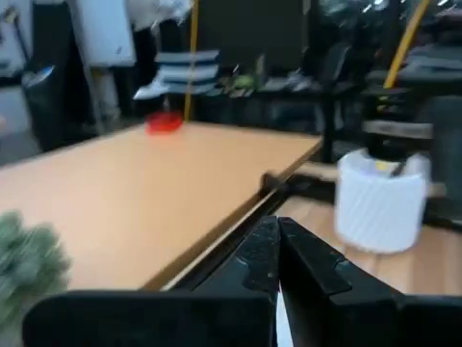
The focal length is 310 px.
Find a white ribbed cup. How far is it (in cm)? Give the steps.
Position in the image: (381, 200)
Edges: (337, 198), (423, 206)
Size in the image = sqrt((423 - 337)**2 + (206 - 198)**2) = 86 px
Real size ~ 11.6 cm
Depth = focal length * real size / size in the image = 310 * 11.6 / 86 = 41.8 cm
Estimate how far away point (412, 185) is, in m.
0.403
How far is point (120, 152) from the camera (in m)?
0.971
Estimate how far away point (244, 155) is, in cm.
88.2
